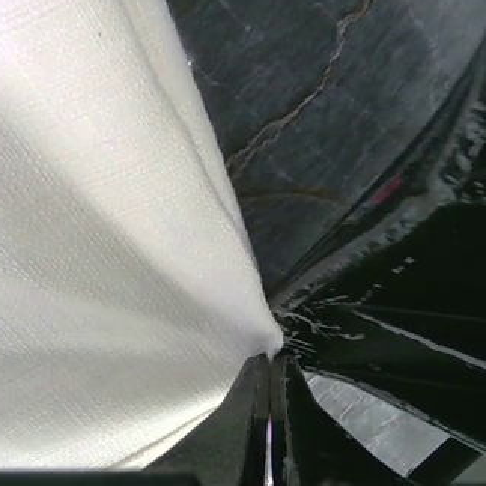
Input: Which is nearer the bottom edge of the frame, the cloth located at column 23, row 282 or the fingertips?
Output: the fingertips
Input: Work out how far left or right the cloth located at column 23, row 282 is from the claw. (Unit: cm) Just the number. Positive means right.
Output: -5.4
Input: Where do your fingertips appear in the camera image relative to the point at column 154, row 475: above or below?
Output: above
